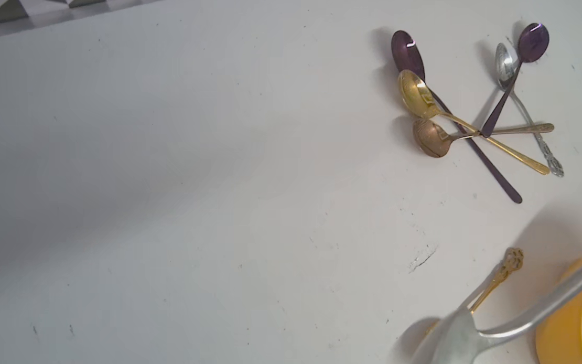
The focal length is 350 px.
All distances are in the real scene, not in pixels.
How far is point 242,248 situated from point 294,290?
49 mm

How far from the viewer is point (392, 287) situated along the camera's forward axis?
287 mm

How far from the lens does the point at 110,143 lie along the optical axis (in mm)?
292

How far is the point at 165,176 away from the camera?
28.9 cm

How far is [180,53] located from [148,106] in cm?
5.4

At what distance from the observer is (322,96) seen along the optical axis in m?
0.341

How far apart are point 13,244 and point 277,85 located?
20.8 cm

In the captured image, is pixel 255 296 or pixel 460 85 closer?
pixel 255 296

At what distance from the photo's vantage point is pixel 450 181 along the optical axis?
33.4cm

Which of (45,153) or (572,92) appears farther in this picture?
(572,92)

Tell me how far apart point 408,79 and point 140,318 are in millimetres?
292

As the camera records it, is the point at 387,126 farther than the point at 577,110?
No

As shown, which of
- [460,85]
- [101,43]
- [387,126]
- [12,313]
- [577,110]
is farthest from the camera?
[577,110]

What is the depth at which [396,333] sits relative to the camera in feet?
0.897

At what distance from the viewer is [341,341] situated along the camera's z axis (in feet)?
0.872

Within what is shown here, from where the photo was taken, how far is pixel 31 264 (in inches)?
10.10

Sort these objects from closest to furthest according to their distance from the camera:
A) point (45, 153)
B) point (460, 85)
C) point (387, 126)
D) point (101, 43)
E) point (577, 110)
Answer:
point (45, 153), point (101, 43), point (387, 126), point (460, 85), point (577, 110)

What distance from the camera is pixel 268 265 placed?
277 millimetres

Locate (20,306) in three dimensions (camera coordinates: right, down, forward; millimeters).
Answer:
(-152, 68, 248)

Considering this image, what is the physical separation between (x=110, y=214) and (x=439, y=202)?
0.268m

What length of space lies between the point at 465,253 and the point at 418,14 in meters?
0.274

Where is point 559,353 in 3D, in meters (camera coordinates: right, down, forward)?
(0.228, 0.139, 0.256)

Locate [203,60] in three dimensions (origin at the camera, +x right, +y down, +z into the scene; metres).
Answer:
(-0.070, -0.097, 0.331)
